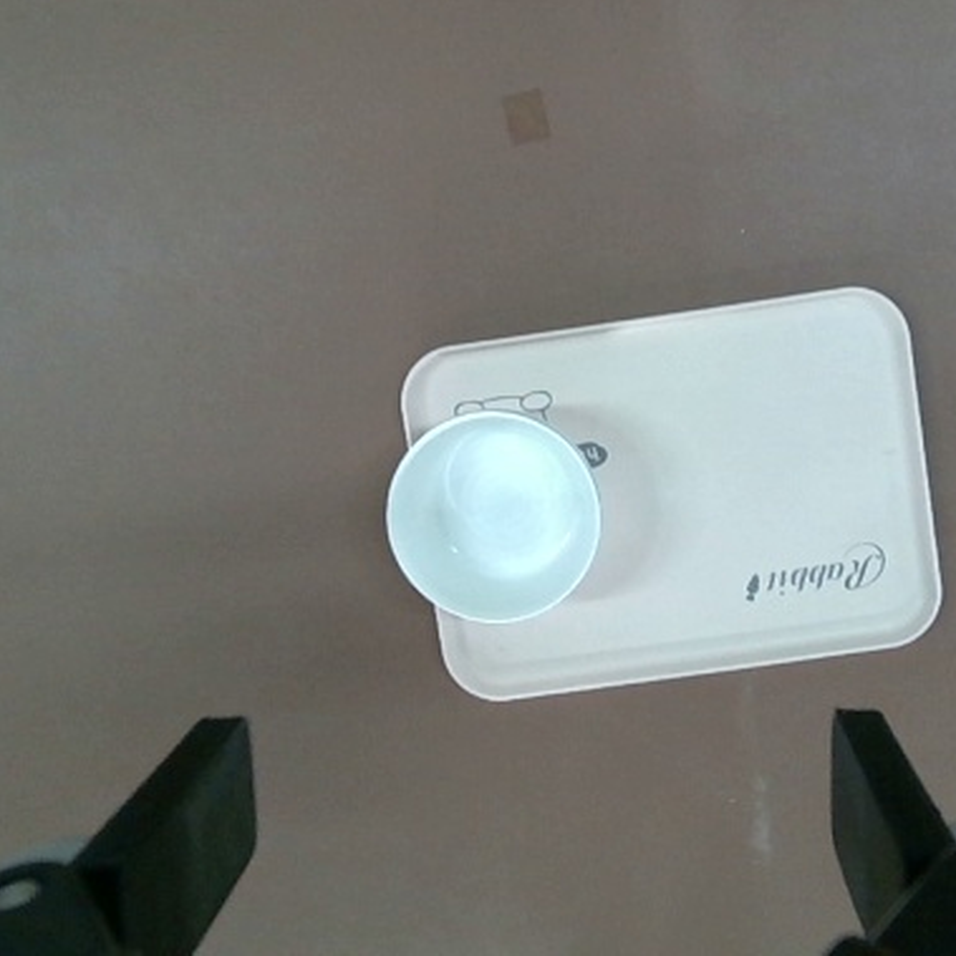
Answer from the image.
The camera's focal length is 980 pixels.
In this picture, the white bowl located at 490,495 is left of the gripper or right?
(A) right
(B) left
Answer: B
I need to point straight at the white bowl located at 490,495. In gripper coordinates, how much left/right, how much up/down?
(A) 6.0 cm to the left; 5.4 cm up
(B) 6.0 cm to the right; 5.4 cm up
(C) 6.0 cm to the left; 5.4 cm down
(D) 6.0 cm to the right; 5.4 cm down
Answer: C
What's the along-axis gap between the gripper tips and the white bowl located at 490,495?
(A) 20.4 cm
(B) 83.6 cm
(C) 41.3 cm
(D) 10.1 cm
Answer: C
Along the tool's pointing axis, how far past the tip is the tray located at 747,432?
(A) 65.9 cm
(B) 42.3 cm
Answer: B
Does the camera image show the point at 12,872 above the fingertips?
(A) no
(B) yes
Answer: A
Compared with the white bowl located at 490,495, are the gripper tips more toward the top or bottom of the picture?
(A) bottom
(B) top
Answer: A
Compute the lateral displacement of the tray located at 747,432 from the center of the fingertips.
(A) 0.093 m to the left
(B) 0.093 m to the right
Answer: B
